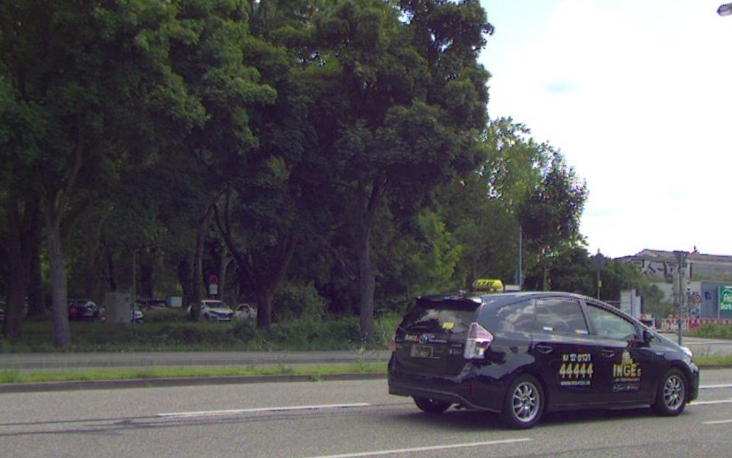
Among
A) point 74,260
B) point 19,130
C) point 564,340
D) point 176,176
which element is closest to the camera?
point 564,340

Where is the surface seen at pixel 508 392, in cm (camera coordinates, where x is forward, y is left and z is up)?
(990, -162, -179)

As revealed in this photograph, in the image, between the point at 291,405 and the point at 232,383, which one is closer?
the point at 291,405

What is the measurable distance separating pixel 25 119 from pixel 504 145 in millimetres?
57349

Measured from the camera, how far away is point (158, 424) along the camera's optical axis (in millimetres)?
9000

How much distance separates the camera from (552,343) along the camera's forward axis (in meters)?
10.6

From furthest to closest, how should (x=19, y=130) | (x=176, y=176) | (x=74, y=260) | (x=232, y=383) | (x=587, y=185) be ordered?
(x=74, y=260) → (x=587, y=185) → (x=176, y=176) → (x=19, y=130) → (x=232, y=383)

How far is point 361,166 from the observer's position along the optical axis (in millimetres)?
26607

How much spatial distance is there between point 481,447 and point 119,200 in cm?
1828

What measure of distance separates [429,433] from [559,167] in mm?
27021

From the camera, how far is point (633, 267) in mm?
75663

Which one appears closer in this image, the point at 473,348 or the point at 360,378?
the point at 473,348

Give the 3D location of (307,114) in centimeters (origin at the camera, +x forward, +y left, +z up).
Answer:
(2816, 189, 349)

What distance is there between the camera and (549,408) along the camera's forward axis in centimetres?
1119

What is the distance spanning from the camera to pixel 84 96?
21105 mm

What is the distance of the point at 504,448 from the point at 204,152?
113 ft

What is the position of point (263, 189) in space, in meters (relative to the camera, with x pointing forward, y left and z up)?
(26.74, 3.17, 1.15)

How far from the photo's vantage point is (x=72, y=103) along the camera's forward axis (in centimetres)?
2102

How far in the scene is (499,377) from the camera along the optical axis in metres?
9.85

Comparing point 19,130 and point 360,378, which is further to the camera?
point 19,130

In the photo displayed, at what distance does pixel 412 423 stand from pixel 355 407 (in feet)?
4.67

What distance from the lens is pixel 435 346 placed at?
983 cm

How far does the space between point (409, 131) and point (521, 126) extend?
4731 cm
